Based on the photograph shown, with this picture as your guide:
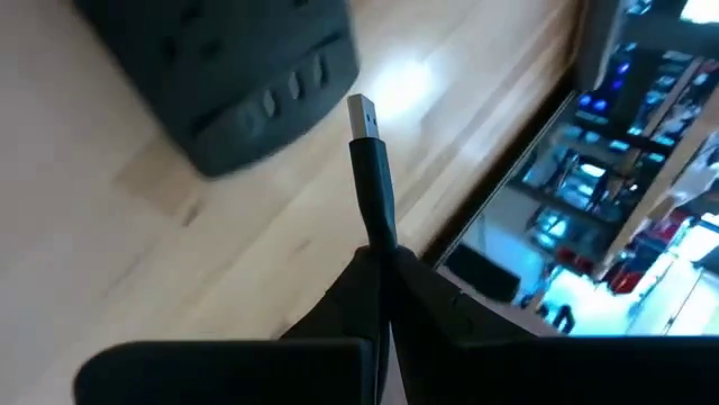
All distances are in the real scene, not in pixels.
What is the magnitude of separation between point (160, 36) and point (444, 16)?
0.678 feet

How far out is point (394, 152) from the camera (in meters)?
0.306

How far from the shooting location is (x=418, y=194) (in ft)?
1.230

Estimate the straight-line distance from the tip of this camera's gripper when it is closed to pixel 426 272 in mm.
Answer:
26

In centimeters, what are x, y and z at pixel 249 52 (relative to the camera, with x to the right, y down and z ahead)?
(-4.3, -5.9, 14.5)

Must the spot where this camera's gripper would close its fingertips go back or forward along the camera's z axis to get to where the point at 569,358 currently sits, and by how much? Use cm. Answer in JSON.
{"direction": "back", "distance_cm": 7.4}

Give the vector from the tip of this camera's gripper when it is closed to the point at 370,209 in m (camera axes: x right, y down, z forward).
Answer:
(-0.007, -0.016, -0.009)

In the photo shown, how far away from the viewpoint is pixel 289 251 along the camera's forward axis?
10.78 inches

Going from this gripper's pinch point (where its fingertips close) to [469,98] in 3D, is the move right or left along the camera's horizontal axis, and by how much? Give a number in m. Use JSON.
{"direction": "right", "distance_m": 0.097}

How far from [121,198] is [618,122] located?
100.94 inches

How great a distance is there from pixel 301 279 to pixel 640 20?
3.867 feet

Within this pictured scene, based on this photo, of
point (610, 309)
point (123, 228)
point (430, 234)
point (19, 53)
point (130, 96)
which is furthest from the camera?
point (610, 309)

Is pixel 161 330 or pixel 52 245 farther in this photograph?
pixel 161 330

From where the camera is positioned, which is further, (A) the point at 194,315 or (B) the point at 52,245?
(A) the point at 194,315

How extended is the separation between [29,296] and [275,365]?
187mm

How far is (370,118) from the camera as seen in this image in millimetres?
107

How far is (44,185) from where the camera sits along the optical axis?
0.142m

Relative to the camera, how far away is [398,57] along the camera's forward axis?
25.0cm

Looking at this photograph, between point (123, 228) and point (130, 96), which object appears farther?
point (123, 228)

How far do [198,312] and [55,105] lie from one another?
152 millimetres

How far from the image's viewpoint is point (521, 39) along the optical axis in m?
0.366

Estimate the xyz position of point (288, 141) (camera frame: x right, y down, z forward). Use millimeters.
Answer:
(-34, -30, 183)

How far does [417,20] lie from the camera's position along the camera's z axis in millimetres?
244

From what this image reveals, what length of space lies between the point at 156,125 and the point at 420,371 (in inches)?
5.98

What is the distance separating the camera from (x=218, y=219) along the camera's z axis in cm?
21.2

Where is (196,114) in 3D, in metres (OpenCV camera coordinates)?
(-0.063, -0.034, 0.142)

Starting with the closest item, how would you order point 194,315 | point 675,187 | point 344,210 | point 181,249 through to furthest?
point 181,249 → point 194,315 → point 344,210 → point 675,187
